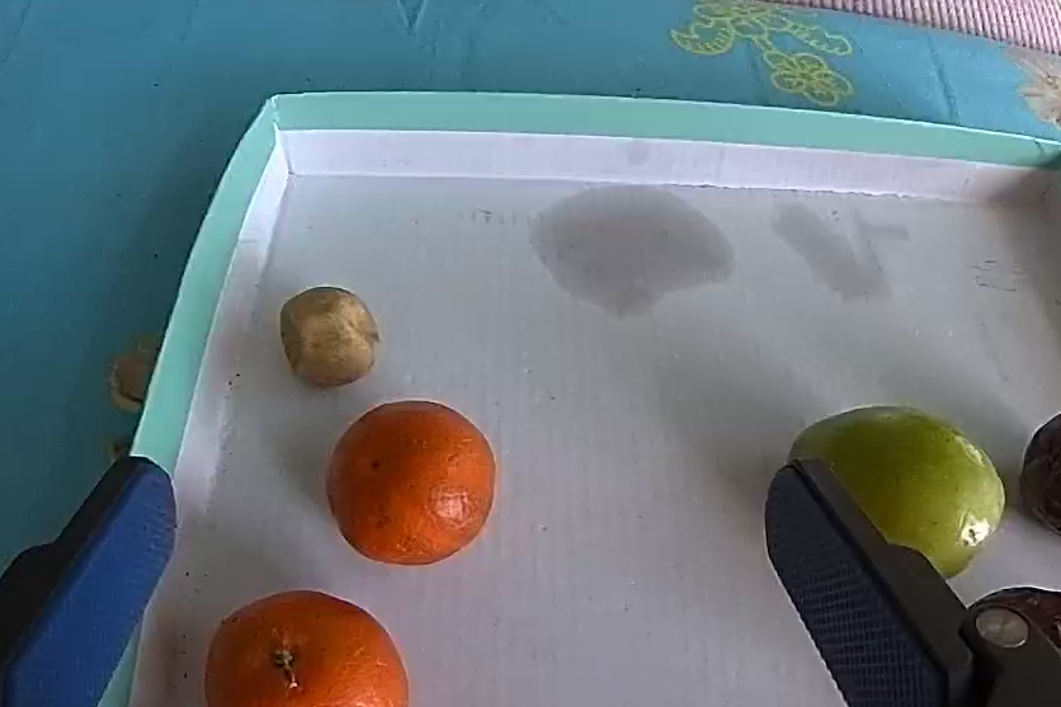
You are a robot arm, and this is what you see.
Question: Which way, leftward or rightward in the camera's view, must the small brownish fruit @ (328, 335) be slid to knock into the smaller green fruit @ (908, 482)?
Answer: rightward

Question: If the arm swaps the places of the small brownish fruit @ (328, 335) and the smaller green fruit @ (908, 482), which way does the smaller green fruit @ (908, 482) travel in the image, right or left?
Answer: left

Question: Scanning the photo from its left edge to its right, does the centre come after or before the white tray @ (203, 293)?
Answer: after

